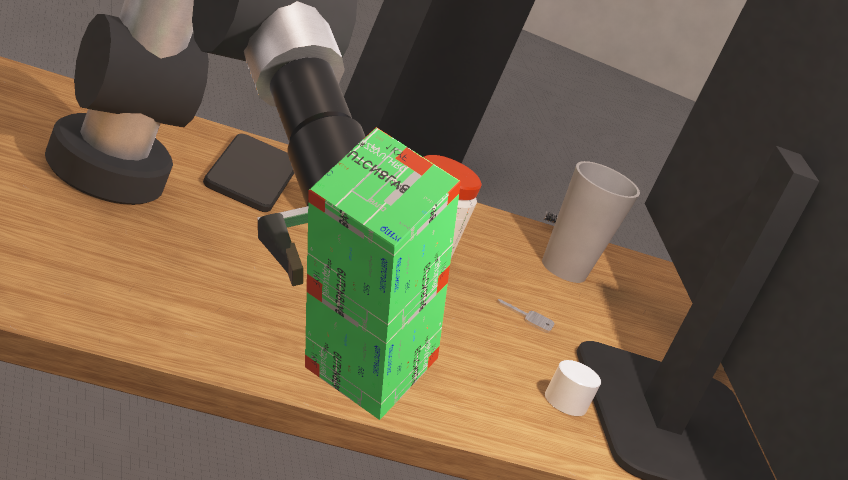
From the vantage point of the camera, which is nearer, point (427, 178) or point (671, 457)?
point (427, 178)

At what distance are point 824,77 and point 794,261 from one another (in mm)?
173

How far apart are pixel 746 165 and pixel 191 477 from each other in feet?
3.333

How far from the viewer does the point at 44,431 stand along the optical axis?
238.3cm

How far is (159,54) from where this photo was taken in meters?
1.604

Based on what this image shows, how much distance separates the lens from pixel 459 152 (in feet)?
11.759

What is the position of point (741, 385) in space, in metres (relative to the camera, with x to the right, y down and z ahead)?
(0.274, 0.126, 1.581)

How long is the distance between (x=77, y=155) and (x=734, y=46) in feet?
2.150

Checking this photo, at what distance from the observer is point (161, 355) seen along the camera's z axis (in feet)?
4.736

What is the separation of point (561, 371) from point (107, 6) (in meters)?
2.384

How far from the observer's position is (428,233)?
1138mm

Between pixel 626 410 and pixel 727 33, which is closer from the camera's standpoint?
pixel 626 410

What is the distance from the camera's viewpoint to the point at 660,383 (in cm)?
167.5

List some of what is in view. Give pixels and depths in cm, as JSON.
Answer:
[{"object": "cylinder", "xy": [572, 388], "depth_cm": 161.9}, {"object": "phone", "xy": [250, 173], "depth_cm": 179.3}]

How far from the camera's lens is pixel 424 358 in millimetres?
1272

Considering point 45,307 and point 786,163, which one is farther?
point 786,163

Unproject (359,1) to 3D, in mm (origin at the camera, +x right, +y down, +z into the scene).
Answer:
(-158, -585, 4496)

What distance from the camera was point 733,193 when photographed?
67.50 inches
